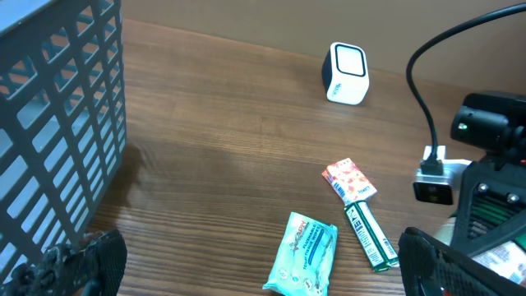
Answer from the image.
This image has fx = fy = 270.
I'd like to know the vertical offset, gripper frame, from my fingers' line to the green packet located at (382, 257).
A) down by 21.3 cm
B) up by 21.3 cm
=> A
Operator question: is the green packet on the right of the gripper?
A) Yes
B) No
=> A
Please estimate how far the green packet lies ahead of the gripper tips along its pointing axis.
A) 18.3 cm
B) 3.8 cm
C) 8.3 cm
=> A
